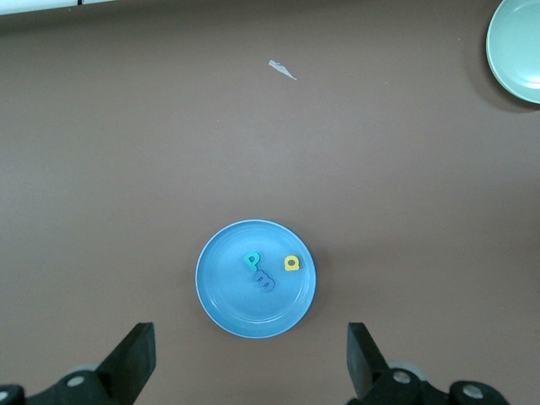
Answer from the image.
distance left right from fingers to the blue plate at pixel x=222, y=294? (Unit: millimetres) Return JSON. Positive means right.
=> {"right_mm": -76}
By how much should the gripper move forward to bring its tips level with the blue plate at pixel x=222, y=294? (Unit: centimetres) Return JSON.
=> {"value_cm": 38.2}
